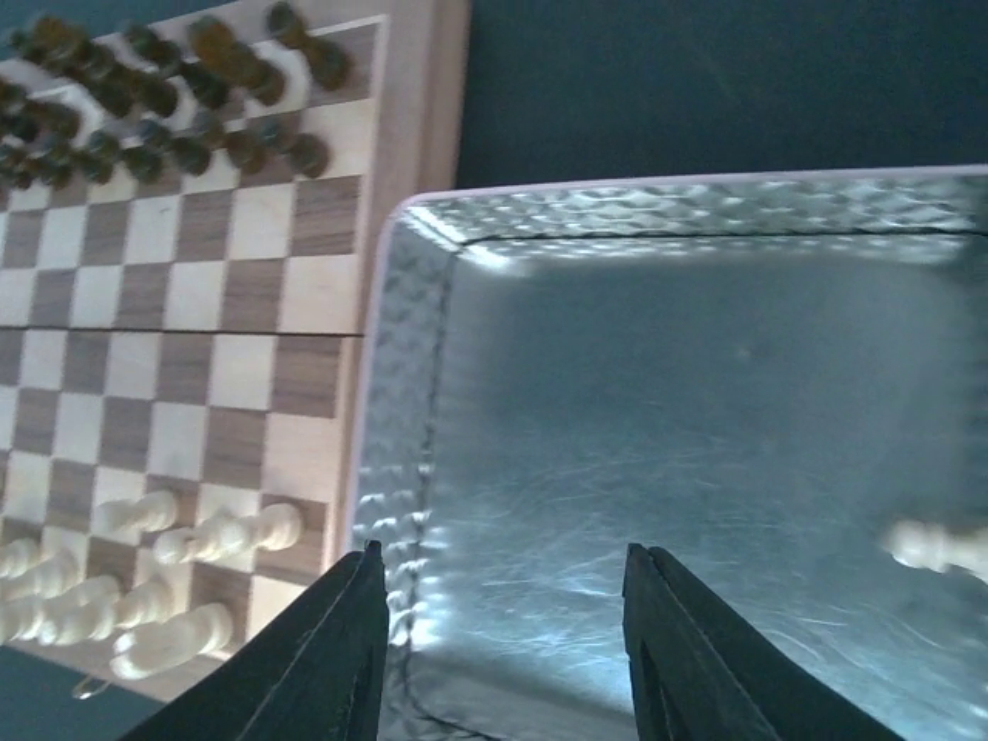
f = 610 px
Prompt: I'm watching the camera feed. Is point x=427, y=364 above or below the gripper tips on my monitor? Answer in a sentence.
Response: Point x=427, y=364 appears above the gripper tips in the shot.

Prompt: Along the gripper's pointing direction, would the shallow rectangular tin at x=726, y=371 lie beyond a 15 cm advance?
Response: No

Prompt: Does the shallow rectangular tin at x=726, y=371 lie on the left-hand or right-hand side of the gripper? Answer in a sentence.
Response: In the photo, the shallow rectangular tin at x=726, y=371 is found to the right of the gripper.

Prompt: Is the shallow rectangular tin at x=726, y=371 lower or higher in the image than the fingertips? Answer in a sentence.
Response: The shallow rectangular tin at x=726, y=371 is higher in the image.

